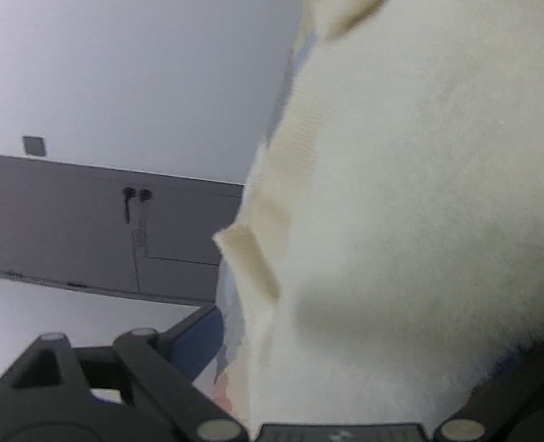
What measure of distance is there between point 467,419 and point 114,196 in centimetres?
169.7

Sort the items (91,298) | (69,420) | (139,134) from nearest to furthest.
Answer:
(69,420) → (139,134) → (91,298)

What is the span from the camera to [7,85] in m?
1.143

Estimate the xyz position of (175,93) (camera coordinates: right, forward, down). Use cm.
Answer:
(-31.3, 124.8, -39.4)

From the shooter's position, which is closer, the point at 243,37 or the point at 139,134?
the point at 243,37

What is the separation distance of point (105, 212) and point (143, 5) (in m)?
0.932

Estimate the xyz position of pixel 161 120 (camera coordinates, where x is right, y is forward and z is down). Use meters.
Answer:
(-0.377, 1.331, -0.328)

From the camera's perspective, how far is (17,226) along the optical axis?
66.58 inches

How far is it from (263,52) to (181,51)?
0.241m

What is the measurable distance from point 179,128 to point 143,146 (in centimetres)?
16.0

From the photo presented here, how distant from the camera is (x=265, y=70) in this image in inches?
47.05

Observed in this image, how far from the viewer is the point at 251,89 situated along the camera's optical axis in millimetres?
1251

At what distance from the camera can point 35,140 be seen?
1331 mm

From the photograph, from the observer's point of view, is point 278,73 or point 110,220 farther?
point 110,220

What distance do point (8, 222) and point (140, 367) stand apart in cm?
200.0

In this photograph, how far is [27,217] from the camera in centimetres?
165.7

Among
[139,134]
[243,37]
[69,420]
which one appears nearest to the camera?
[69,420]

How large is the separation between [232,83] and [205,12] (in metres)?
0.254

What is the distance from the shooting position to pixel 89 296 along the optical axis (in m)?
2.139

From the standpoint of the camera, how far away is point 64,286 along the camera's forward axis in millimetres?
2076

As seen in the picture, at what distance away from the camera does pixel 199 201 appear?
5.433 feet

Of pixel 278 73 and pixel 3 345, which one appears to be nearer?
pixel 278 73

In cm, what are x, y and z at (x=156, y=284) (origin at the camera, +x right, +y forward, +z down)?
(-60.7, 209.6, 32.4)
